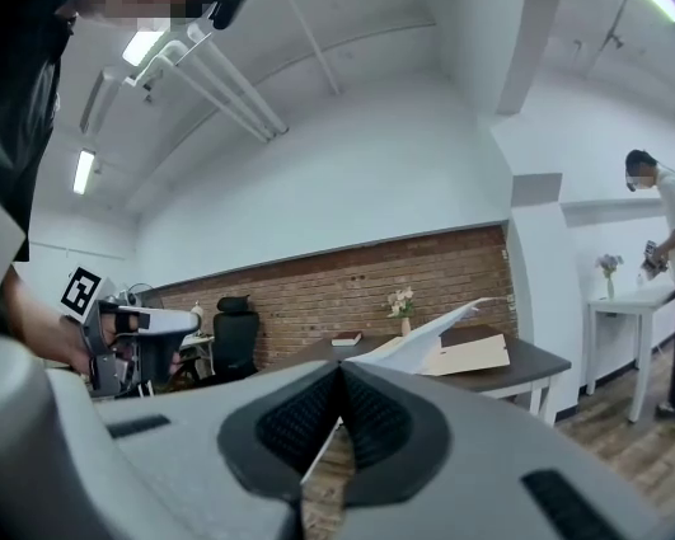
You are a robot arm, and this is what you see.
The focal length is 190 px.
1. Has the spot at x=298, y=211 got more than 0.6 meters of space between it and the camera?
Yep
2. Checking: how far is the spot at x=473, y=160 from my camera right now, in m? Digits only.
1.07
3. i need the depth for the spot at x=418, y=149
Use m. Digits only.
1.22
4. Please compare the spot at x=257, y=245 and the spot at x=451, y=280 and say which is nearer to the camera.
spot at x=451, y=280
